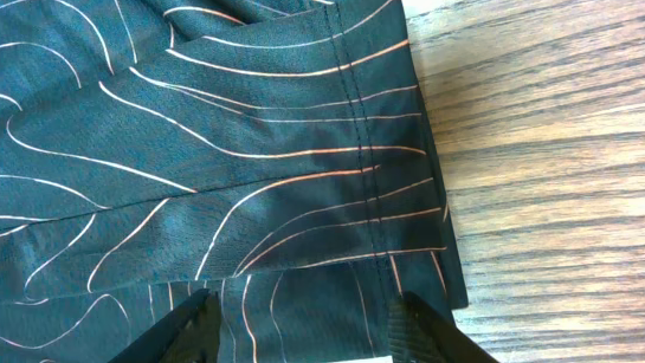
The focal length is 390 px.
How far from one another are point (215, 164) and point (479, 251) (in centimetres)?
9.2

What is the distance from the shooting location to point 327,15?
109mm

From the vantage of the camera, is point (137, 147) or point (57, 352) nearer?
point (137, 147)

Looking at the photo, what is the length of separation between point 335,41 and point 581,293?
113mm

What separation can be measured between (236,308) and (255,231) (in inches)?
1.31

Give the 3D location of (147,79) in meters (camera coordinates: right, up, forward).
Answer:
(-0.058, 0.034, 0.124)

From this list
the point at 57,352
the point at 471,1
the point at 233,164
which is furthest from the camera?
the point at 57,352

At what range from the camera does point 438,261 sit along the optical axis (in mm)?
127

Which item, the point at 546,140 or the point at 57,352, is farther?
the point at 57,352

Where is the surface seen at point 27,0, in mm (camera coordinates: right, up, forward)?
(-100, 62, 123)

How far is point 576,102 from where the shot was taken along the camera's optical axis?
11.1 cm

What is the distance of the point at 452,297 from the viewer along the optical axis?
13.1cm

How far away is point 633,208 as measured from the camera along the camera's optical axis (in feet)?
0.39

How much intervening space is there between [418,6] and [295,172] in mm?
61

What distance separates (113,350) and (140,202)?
2.90 inches

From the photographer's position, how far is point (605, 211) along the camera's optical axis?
4.71 inches

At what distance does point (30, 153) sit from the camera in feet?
0.46

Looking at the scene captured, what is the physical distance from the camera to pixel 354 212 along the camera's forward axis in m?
0.12

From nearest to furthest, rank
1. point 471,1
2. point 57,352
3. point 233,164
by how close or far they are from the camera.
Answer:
point 471,1
point 233,164
point 57,352

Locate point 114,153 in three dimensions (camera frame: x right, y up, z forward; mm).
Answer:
(-75, 10, 134)

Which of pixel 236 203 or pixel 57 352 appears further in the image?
pixel 57 352

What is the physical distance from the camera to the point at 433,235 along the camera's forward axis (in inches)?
4.89

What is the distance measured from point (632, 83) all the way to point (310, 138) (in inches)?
3.57
